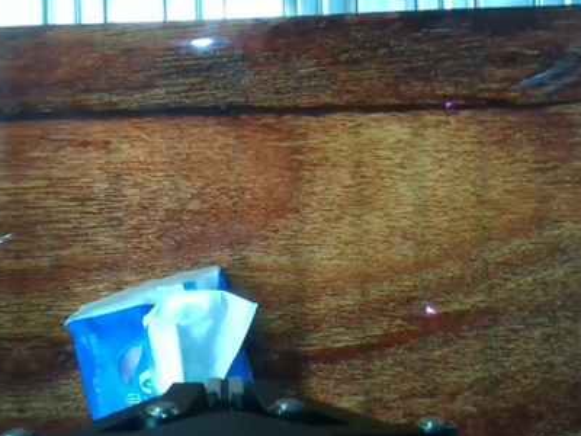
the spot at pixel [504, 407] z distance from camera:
17.3 inches.
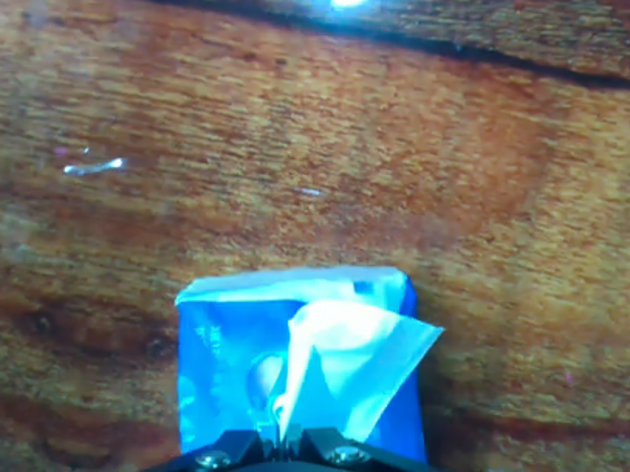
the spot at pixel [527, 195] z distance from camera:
12.6 inches.
